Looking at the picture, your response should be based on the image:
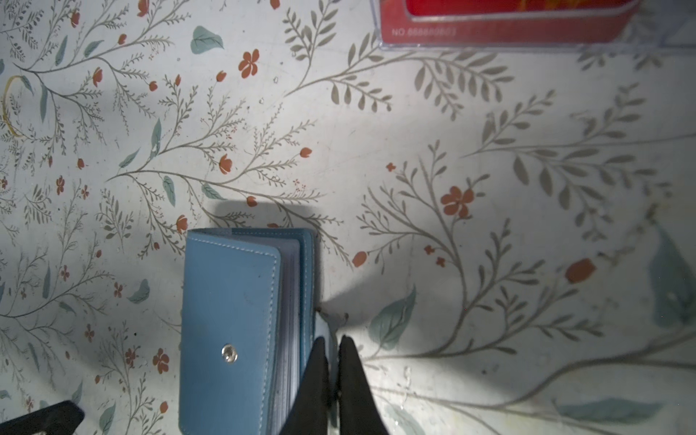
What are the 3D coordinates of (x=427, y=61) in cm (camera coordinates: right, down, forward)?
(4.2, -6.5, 11.3)

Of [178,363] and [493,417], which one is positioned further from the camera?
[178,363]

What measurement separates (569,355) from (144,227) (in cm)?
25.5

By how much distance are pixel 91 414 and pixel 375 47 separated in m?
0.34

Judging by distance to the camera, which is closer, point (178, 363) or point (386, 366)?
point (386, 366)

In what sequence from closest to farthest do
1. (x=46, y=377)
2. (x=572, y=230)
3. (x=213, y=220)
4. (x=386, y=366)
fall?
1. (x=572, y=230)
2. (x=386, y=366)
3. (x=213, y=220)
4. (x=46, y=377)

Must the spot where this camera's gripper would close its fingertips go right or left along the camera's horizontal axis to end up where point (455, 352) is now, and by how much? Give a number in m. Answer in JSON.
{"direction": "right", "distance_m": 0.053}

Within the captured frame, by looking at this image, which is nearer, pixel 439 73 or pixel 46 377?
pixel 439 73

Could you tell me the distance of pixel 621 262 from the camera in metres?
0.09

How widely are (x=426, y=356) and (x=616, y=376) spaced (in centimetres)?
6.3

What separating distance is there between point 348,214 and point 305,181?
3.0cm

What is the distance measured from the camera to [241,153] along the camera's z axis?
0.501ft

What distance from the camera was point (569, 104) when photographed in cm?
9.3

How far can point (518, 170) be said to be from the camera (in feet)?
0.32

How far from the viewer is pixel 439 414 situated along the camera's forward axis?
10.7 cm

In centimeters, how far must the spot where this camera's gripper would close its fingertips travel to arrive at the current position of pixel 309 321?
2.8

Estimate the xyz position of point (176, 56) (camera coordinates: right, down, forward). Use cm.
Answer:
(-11.6, -10.7, 17.8)

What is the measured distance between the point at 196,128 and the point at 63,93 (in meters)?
0.19

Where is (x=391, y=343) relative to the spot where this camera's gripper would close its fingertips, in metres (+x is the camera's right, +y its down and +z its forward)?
(0.028, 0.008, 0.021)

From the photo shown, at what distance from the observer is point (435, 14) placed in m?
0.10

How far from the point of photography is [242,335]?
0.380 feet

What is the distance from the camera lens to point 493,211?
0.333 ft

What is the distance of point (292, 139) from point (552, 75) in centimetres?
11.9

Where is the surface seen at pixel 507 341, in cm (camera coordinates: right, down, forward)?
(6.9, 4.9, 9.8)

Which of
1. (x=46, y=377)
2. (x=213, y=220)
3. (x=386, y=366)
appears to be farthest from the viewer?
(x=46, y=377)

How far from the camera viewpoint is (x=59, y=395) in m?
0.23

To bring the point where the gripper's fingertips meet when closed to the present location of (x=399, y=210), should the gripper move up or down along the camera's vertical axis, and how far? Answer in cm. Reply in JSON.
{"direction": "up", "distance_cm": 5.1}
